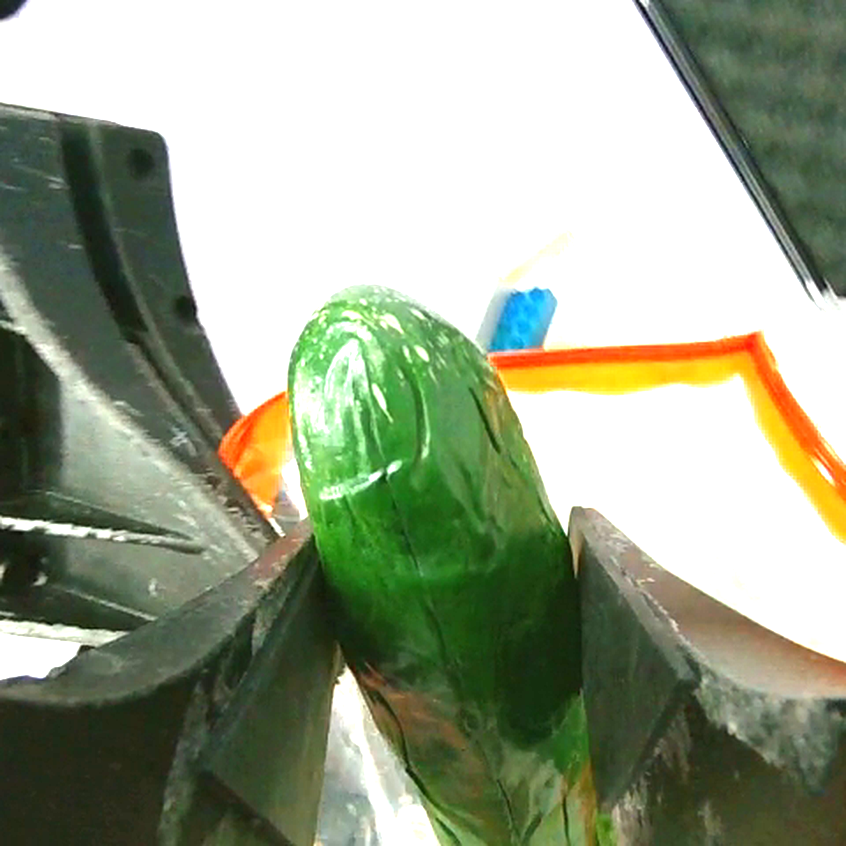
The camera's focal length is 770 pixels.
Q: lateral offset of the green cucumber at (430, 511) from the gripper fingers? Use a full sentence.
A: The lateral offset of the green cucumber at (430, 511) from the gripper fingertips is 0.4 centimetres left.
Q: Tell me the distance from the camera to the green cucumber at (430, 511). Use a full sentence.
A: From where the picture was taken, the green cucumber at (430, 511) is about 10.9 centimetres away.
